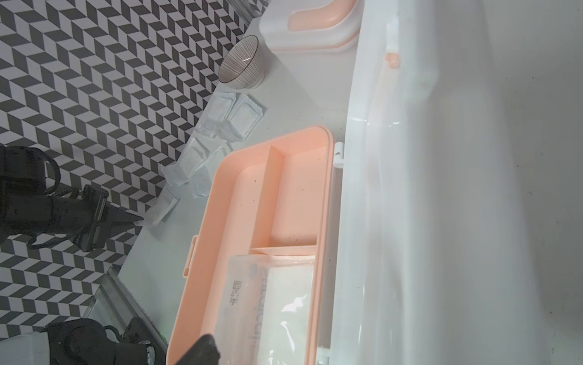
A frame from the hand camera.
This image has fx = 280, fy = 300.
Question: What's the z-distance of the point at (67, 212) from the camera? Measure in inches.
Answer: 15 in

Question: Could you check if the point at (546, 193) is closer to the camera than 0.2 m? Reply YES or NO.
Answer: NO

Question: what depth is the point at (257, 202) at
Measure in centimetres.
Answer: 30 cm

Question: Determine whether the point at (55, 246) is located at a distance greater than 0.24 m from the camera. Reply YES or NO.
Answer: YES

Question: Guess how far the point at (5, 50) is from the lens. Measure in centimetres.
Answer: 49 cm

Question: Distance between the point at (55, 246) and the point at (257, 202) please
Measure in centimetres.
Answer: 53 cm

